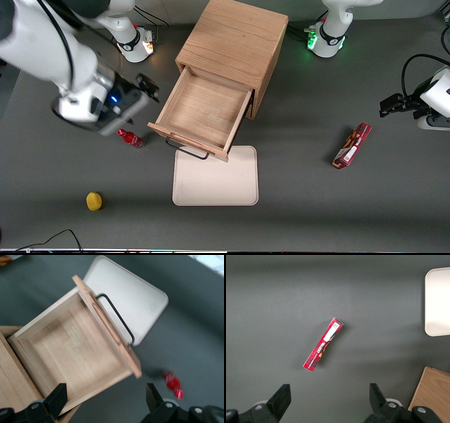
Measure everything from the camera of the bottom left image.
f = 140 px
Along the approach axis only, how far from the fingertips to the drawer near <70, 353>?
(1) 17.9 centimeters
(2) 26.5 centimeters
2

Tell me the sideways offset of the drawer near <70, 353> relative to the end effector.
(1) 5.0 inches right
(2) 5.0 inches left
2

